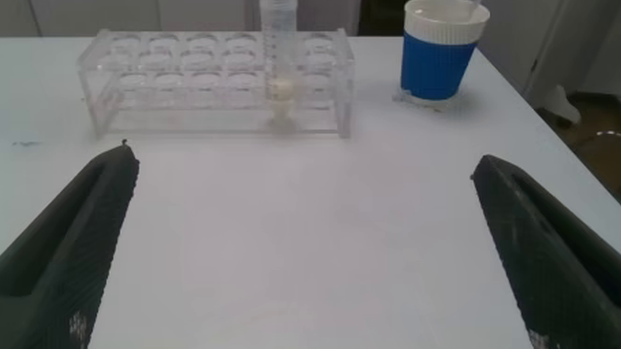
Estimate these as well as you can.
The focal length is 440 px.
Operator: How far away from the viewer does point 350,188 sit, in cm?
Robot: 35.9 centimeters
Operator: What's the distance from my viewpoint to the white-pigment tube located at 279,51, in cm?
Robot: 37.9 centimeters
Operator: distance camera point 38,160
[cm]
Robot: 36.7 centimeters
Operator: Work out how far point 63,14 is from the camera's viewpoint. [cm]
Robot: 131.0 centimeters
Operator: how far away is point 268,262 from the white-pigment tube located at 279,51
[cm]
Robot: 18.5 centimeters
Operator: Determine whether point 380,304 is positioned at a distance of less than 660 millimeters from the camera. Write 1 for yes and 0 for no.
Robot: 1
